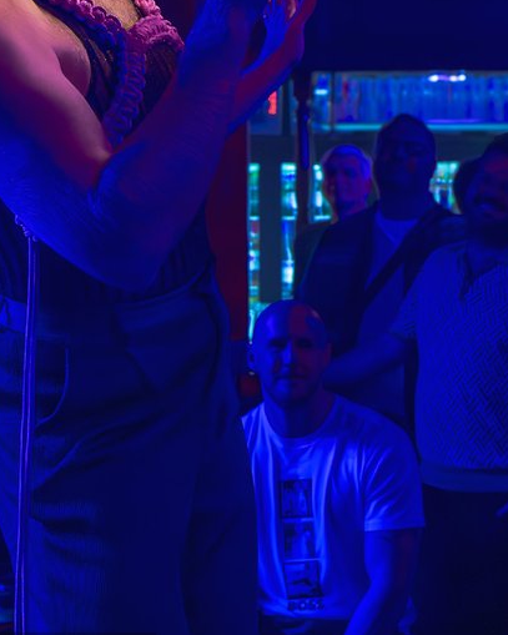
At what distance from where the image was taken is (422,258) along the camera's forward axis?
12.0 ft

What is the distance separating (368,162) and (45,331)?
4159mm

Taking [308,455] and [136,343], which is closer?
[136,343]

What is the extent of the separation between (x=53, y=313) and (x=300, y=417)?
5.48ft

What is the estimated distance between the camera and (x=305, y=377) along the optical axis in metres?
2.74

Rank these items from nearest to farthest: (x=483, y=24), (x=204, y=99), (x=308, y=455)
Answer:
(x=204, y=99) < (x=308, y=455) < (x=483, y=24)

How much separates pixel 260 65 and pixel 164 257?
21 cm

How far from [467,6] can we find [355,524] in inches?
113

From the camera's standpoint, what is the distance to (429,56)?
5.09 m

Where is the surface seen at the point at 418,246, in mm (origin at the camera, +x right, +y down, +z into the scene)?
(439, -190, 3660)

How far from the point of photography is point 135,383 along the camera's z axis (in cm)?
112

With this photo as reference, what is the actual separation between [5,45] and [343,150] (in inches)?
149

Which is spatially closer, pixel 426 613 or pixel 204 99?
pixel 204 99

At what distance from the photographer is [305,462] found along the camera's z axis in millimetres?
2732

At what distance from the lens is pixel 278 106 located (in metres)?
6.02

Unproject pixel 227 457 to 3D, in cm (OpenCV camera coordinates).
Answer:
(-2, 12, 118)

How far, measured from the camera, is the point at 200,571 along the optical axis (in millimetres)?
1151

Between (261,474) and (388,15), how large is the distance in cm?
275

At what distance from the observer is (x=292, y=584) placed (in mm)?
2686

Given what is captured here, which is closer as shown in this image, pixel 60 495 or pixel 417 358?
pixel 60 495

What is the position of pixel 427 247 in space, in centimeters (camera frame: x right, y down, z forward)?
(46, -19, 365)

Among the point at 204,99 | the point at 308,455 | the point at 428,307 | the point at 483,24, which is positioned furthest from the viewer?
the point at 483,24

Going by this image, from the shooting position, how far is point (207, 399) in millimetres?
1171
